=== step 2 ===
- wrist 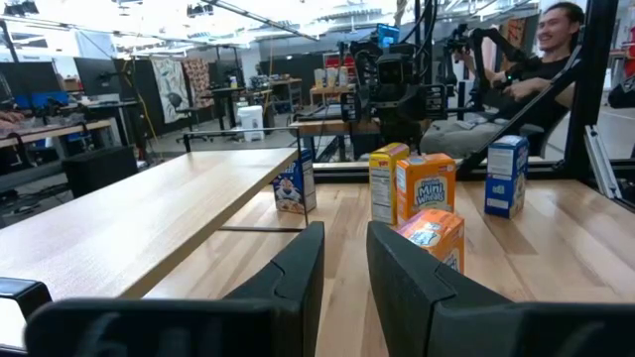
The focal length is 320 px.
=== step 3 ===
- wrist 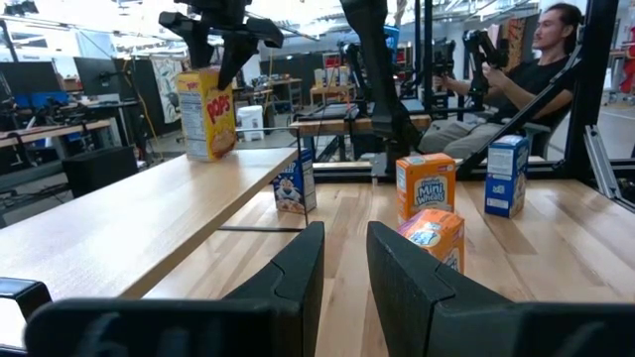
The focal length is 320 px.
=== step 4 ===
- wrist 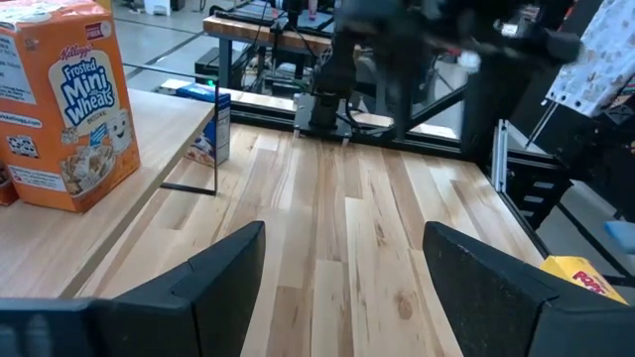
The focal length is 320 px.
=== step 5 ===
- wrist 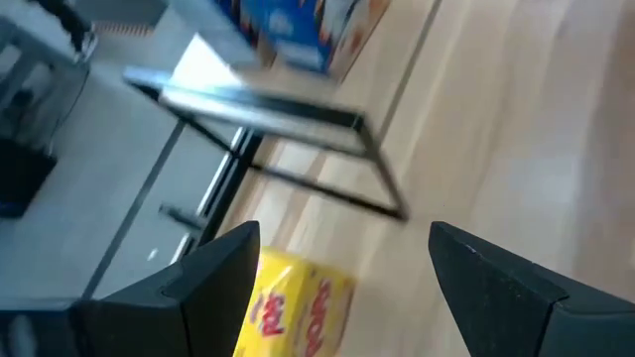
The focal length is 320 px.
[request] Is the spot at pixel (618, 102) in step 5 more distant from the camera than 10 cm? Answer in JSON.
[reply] {"answer": true}
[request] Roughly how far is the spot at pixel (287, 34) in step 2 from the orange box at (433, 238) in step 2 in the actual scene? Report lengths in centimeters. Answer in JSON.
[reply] {"answer_cm": 446.7}
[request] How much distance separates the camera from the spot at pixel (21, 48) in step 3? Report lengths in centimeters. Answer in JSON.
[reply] {"answer_cm": 352.1}
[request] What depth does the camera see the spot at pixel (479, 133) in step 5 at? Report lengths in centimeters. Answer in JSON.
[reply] {"answer_cm": 30.4}
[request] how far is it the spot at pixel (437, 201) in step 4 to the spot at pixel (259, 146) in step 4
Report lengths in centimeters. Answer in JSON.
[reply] {"answer_cm": 35.1}
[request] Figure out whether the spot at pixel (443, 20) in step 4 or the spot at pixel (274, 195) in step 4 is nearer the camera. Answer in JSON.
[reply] {"answer": "spot at pixel (443, 20) in step 4"}
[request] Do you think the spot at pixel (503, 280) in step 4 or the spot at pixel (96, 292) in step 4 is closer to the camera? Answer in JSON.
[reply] {"answer": "spot at pixel (503, 280) in step 4"}
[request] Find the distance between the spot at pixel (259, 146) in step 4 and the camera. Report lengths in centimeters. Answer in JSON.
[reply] {"answer_cm": 63.2}
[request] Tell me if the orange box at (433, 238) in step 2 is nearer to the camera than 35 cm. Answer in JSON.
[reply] {"answer": true}
